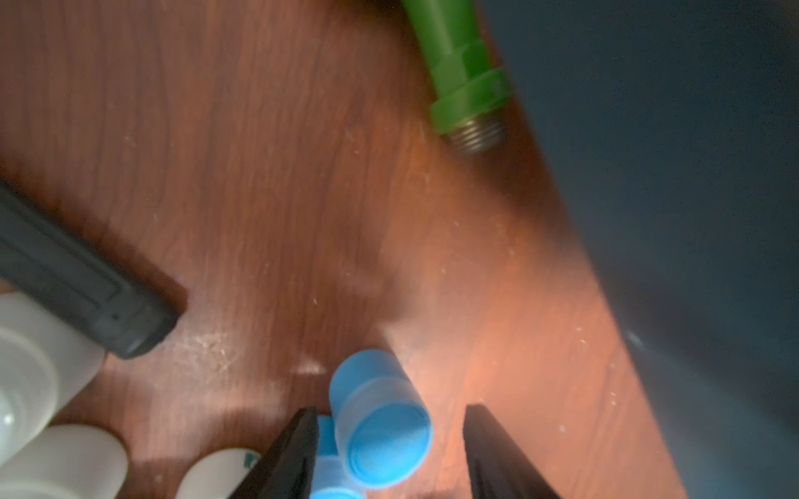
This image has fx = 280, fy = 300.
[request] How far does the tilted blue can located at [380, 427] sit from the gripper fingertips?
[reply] Roughly 0.6 cm
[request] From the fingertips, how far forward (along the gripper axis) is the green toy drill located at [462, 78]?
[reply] Roughly 4.0 cm
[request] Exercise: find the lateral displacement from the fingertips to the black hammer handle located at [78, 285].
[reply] Left 8.8 cm
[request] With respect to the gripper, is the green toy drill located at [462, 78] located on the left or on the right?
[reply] Right
